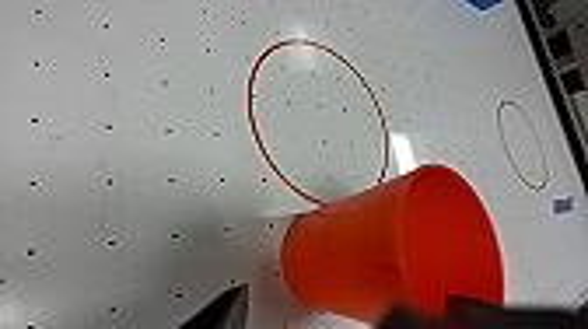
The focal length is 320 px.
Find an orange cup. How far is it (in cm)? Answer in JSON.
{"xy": [393, 246], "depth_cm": 10.6}
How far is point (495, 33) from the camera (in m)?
0.464
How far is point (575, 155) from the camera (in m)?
0.509
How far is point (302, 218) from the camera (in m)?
0.175
